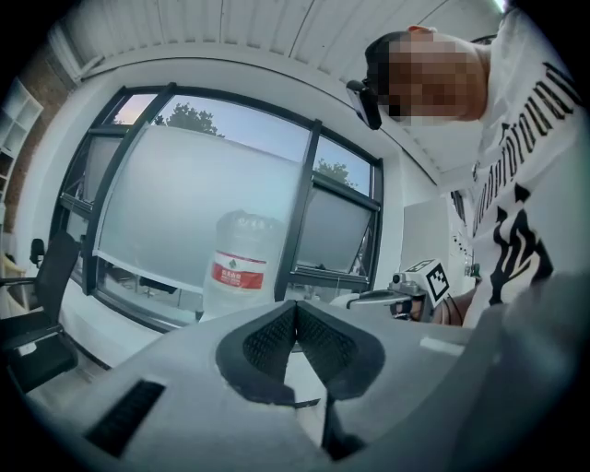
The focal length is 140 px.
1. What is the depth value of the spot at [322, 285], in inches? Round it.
43
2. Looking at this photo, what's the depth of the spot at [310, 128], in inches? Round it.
50
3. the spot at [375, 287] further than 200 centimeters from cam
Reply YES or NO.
NO
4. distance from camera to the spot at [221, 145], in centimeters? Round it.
99
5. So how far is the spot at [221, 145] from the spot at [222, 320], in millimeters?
1345
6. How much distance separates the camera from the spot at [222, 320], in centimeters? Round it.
7
